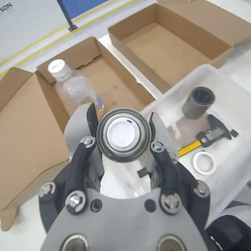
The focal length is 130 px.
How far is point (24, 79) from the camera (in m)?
0.39
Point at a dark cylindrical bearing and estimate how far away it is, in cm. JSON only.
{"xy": [197, 102], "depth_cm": 26.7}
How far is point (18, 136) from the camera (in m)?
0.34
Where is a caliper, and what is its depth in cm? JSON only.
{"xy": [213, 134], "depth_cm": 28.8}
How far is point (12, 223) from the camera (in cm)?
26.0
